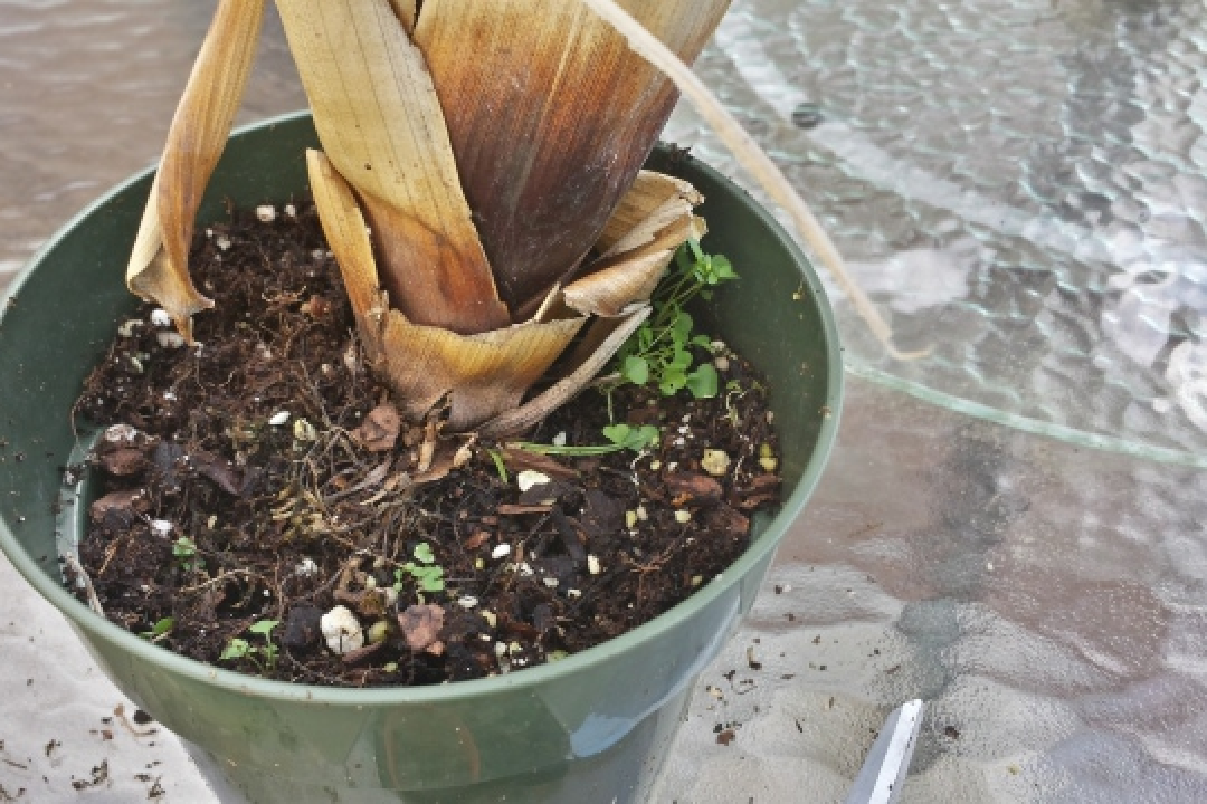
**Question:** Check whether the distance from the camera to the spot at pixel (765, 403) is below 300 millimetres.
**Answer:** No

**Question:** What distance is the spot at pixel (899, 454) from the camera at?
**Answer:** 511 millimetres

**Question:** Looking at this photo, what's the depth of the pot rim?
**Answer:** 309 millimetres

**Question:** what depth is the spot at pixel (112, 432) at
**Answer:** 381 millimetres

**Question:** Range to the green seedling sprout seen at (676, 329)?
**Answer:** 388 millimetres

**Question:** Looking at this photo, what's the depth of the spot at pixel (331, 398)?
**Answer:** 384 millimetres

